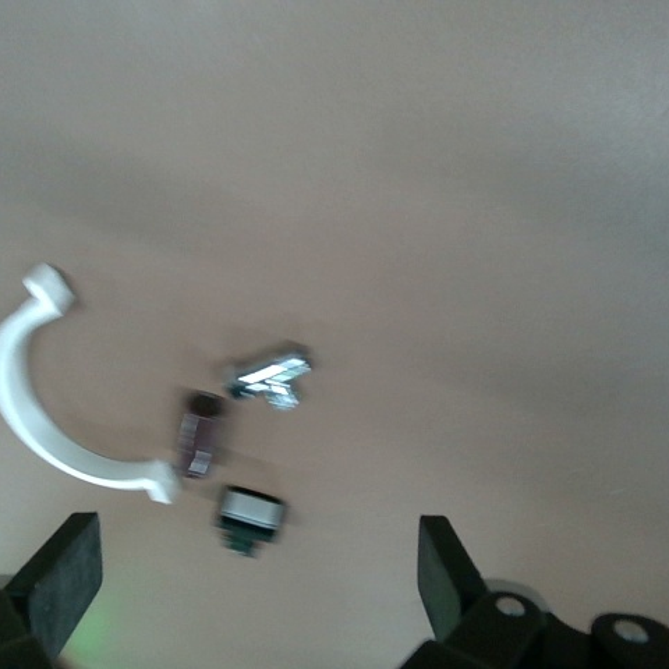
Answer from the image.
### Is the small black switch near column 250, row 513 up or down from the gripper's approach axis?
down

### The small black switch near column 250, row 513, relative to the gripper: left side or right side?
left

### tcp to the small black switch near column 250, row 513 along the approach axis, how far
0.252 m

